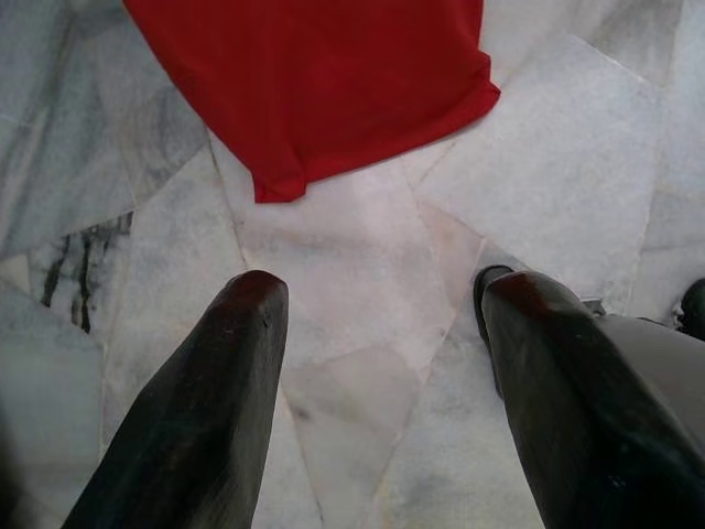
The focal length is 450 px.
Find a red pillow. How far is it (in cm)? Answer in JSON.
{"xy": [316, 88], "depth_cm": 48.2}
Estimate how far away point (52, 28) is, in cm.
68.2
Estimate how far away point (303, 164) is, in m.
0.60
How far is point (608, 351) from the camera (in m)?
0.07
